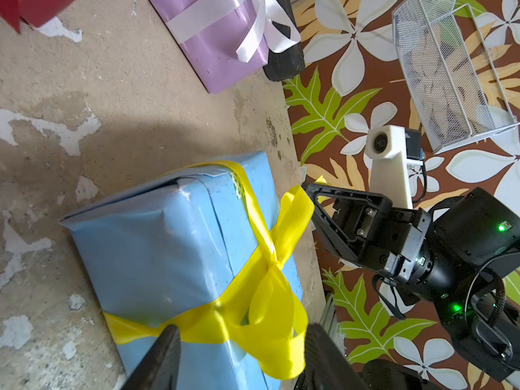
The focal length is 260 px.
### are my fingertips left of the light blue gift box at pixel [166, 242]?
no

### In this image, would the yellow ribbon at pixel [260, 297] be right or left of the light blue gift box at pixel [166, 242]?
right

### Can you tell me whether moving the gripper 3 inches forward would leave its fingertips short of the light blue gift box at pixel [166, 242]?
no

